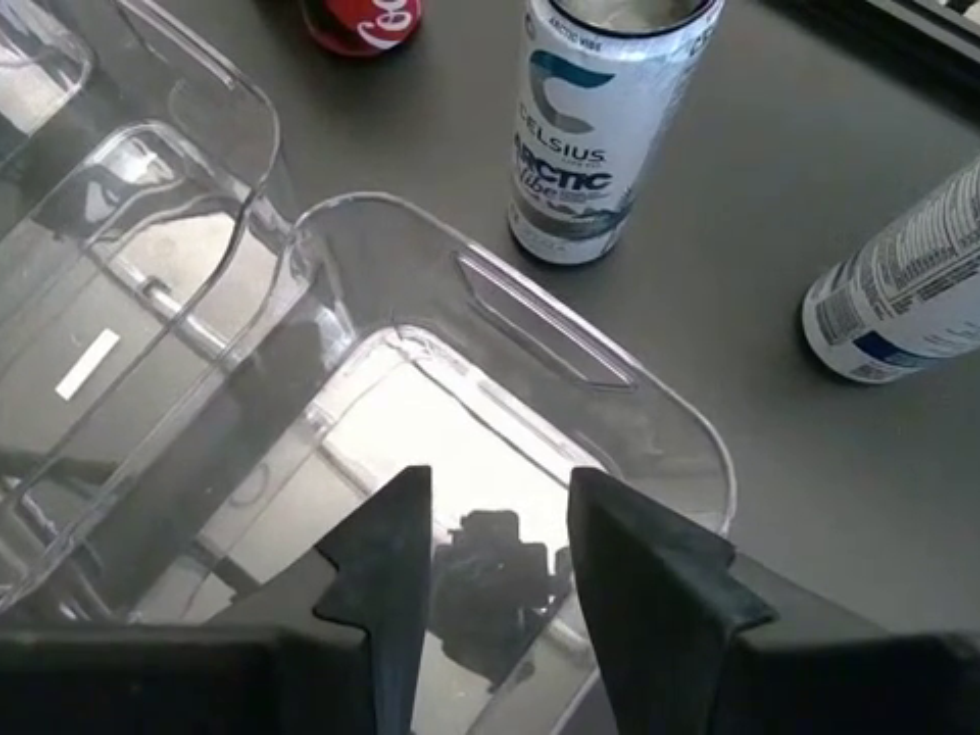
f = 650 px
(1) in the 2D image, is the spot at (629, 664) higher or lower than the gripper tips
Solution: lower
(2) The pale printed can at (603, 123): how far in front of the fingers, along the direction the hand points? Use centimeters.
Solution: ~12.9 centimetres
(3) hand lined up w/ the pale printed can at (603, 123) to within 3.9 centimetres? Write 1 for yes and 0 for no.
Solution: 0
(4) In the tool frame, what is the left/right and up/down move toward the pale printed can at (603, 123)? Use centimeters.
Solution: right 4.2 centimetres, up 5.8 centimetres
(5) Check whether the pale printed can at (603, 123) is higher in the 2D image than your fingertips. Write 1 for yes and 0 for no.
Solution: 1
